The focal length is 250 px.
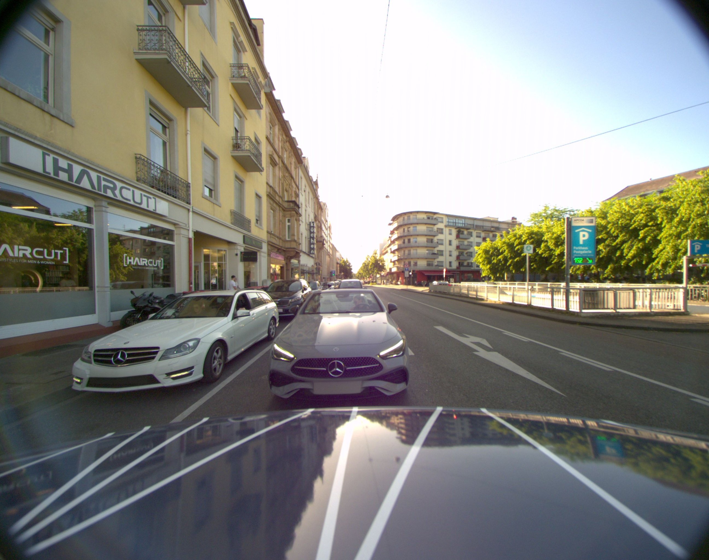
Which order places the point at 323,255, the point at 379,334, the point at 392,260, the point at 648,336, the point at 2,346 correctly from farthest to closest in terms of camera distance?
the point at 392,260
the point at 323,255
the point at 648,336
the point at 2,346
the point at 379,334

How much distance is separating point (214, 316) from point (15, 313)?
3656 mm

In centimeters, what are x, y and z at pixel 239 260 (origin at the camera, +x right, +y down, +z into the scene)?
(-682, -129, 1463)

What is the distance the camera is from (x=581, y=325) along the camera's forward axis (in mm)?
8567

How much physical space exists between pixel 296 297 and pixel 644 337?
11.1 m

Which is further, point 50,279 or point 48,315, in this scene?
point 50,279

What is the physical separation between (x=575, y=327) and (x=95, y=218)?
15046mm

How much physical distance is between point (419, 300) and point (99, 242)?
17447 mm

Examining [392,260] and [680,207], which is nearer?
[680,207]

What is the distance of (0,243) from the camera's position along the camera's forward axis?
27.6 feet

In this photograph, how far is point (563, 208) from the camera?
4248 cm

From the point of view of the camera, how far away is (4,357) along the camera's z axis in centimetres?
475

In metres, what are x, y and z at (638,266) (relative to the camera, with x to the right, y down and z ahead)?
(20.31, -1.17, 17.90)

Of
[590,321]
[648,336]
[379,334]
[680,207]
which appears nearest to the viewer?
[379,334]

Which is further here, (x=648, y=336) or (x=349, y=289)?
(x=349, y=289)

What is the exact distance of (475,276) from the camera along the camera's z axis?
68640mm

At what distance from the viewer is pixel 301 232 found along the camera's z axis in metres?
31.5

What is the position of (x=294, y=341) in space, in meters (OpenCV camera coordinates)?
(-0.82, 0.80, 3.36)

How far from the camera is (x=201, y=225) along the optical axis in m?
10.9

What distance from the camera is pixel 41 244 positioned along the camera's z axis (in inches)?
374

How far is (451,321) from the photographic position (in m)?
9.67

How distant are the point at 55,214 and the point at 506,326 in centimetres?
1472

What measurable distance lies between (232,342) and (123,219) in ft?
20.7
